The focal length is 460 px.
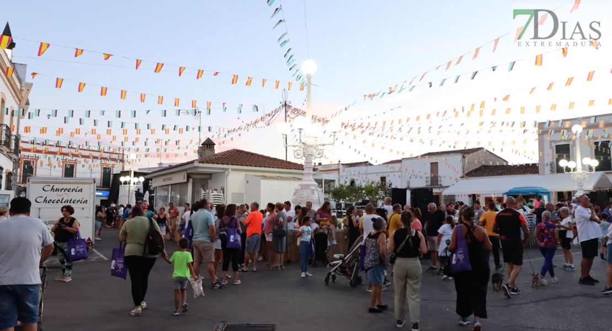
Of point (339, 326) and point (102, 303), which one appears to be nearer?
point (339, 326)

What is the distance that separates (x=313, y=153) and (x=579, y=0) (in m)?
7.40

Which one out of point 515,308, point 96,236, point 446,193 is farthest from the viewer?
point 446,193

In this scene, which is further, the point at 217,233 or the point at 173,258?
the point at 217,233

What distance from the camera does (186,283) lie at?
6461 millimetres

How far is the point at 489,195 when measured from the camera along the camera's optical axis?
35844 millimetres

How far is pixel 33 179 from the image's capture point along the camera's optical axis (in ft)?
41.1

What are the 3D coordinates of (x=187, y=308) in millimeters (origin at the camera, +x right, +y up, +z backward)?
(-1647, -1975, -6387)

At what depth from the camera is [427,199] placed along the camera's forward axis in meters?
13.5

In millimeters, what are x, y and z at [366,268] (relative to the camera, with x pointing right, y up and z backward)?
(866, -1462, -6551)

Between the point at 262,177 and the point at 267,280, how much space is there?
11.3 m

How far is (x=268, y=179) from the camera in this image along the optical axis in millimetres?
20391

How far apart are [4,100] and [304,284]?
1821 cm

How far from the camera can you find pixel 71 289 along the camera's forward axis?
319 inches

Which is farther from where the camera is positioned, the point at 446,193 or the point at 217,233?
the point at 446,193

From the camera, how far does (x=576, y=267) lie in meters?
10.8

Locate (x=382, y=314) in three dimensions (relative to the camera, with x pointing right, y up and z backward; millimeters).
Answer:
(1064, -2055, -6375)

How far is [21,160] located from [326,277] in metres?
40.4

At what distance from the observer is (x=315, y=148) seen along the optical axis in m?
13.2

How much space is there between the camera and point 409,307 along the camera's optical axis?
5.58m

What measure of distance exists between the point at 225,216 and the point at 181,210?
1279cm

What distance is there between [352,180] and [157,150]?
1251 inches

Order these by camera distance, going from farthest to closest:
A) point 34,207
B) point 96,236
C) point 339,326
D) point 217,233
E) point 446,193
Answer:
1. point 446,193
2. point 96,236
3. point 34,207
4. point 217,233
5. point 339,326
